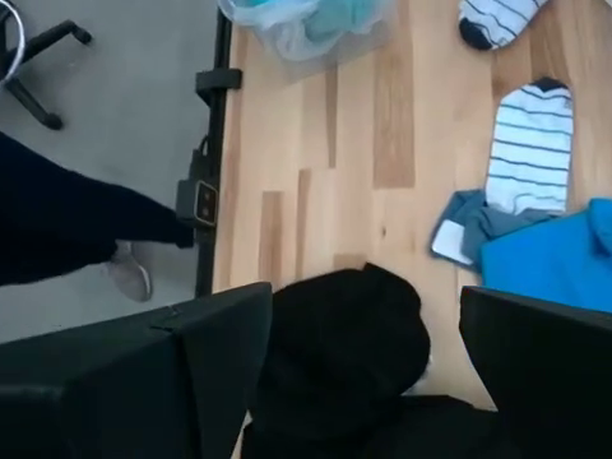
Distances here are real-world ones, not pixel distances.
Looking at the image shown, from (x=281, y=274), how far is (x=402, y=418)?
200 mm

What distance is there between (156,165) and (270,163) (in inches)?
45.72

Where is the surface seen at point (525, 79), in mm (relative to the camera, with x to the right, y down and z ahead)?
(248, -169, 454)

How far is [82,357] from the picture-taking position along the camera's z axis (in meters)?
0.048

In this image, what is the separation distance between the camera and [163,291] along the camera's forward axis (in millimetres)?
1454

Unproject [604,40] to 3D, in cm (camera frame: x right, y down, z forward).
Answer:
(33.3, -21.1, 44.2)

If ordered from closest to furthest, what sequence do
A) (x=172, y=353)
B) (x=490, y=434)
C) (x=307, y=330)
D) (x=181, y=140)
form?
(x=172, y=353) < (x=490, y=434) < (x=307, y=330) < (x=181, y=140)

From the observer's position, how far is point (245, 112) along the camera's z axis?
52.5 cm

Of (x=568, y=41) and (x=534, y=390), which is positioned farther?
(x=568, y=41)

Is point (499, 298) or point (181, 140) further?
point (181, 140)

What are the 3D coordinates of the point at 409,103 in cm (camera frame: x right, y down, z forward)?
(12.2, -14.7, 47.9)

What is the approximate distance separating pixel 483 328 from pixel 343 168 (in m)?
0.394

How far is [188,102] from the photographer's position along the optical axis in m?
1.563

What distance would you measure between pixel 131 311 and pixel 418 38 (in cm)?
132.8

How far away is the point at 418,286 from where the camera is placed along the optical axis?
43.8cm

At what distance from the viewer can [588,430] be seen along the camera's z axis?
6.7cm

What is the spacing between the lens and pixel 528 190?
0.421m

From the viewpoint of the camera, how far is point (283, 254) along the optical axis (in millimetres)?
478

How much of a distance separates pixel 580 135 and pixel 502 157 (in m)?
0.087

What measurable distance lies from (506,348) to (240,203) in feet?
1.425

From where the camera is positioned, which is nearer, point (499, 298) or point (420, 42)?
point (499, 298)

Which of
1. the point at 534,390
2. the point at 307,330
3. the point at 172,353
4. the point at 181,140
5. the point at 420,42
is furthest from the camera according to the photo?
the point at 181,140

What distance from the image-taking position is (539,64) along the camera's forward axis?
1.488 feet
